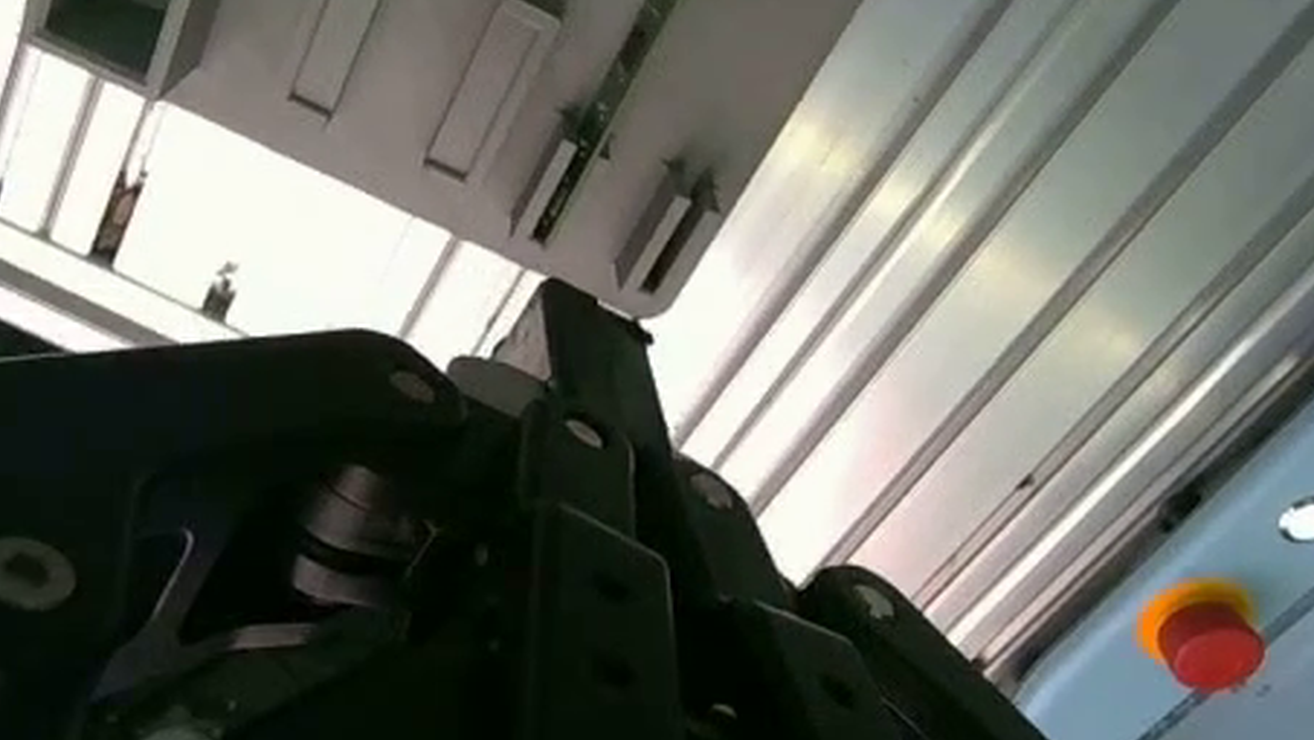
[request] how wide would u say the red button at x=1211, y=645 is
Give it in mm.
[reply] Approximately 31 mm.
[request] Need depth of the red button at x=1211, y=645 from the camera. Give it in mm.
[reply] I'd estimate 370 mm.
